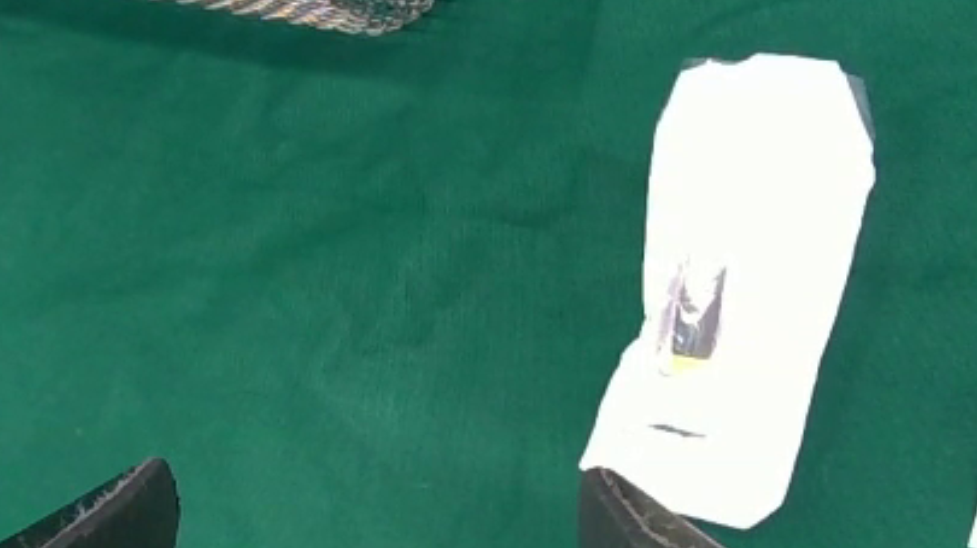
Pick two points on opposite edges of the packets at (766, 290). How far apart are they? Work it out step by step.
Physical span ≈ 4.8 cm
Edges: (646, 260), (838, 308)
Span in pixels = √((838 - 646)² + (308 - 260)²) = 198 px
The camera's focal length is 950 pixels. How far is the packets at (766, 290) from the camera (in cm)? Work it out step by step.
Distance from the camera = focal length × physical span / span in pixels = 950 × 4.8 / 198 = 23.0 cm
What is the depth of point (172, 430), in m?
0.311
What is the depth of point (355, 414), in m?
0.286
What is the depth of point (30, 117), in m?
0.327
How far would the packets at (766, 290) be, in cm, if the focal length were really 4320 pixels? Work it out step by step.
Distance from the camera = focal length × physical span / span in pixels = 4320 × 4.8 / 198 = 104.7 cm
